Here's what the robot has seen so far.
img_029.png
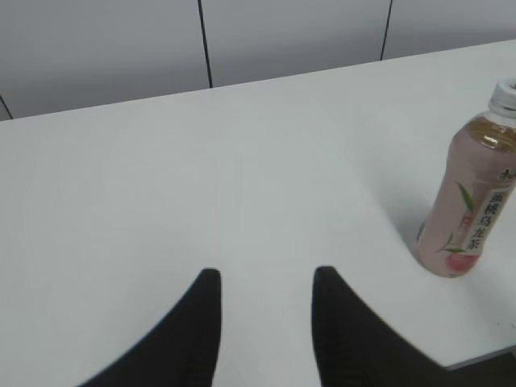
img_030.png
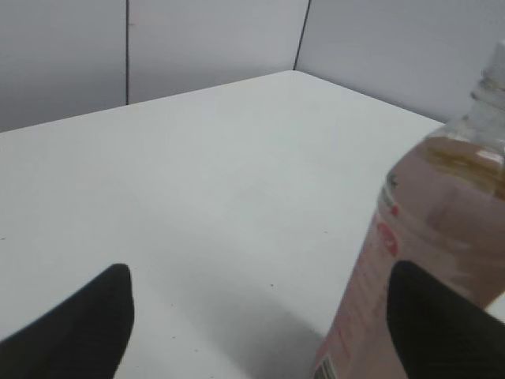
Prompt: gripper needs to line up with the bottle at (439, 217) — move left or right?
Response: right

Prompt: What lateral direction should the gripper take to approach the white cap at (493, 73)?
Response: right

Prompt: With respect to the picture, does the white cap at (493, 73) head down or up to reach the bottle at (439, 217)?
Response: down

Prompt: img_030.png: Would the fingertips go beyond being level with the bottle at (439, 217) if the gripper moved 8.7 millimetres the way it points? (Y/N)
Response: N

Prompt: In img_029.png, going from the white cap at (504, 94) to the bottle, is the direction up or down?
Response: down

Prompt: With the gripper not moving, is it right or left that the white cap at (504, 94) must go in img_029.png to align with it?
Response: left

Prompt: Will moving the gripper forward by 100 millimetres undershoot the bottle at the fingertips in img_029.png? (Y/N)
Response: Y

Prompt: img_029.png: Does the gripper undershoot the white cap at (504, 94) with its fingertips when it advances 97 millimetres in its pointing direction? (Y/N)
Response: Y

